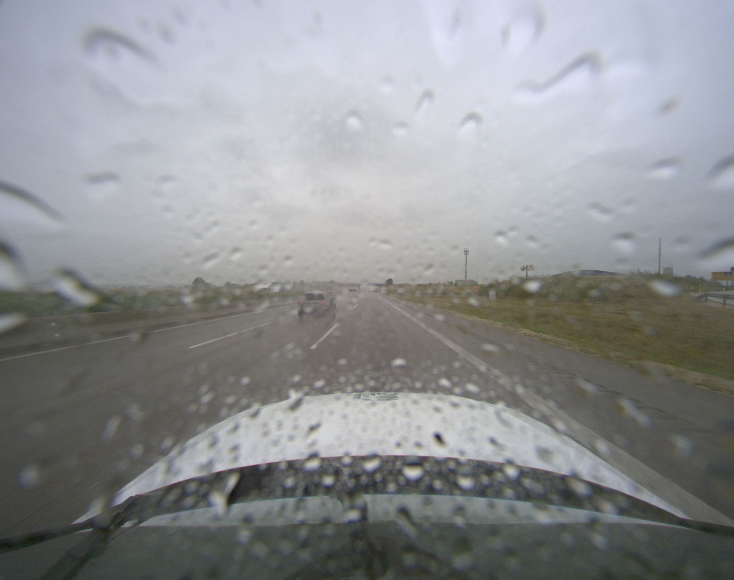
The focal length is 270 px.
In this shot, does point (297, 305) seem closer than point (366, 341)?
No

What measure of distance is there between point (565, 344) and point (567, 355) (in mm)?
1786

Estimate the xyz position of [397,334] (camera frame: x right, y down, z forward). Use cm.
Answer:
(85, 152, 919)

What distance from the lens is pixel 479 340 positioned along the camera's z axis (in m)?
8.04

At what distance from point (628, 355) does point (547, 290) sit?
112 ft

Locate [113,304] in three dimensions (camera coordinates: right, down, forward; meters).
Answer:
(-10.56, 0.67, 11.20)

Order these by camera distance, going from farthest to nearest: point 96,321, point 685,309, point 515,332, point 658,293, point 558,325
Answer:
point 658,293
point 685,309
point 558,325
point 96,321
point 515,332

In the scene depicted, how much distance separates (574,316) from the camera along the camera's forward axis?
13.3 m

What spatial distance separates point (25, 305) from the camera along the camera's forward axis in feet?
27.9

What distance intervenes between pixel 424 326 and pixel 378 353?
533cm

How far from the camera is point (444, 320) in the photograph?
1353cm

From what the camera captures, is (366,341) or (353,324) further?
(353,324)

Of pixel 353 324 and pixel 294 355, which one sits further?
pixel 353 324

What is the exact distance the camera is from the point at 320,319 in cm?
1326

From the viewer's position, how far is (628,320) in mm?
11028

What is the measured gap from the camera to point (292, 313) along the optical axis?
13.4 meters

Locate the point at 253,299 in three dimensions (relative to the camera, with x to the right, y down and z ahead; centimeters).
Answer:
(-1018, 92, 2344)

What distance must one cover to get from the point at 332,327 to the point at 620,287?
28672 mm

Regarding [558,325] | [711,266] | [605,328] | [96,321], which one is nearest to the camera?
[96,321]

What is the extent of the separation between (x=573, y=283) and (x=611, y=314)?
23513 millimetres

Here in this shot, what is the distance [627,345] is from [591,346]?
2.93m

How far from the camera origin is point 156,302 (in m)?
13.6

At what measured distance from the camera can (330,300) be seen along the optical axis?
16225mm
